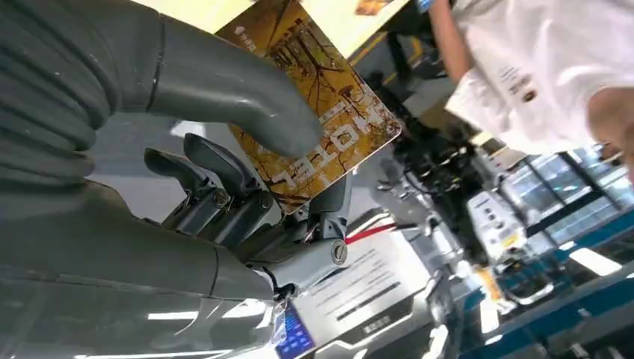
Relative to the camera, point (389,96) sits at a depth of 2445 millimeters.
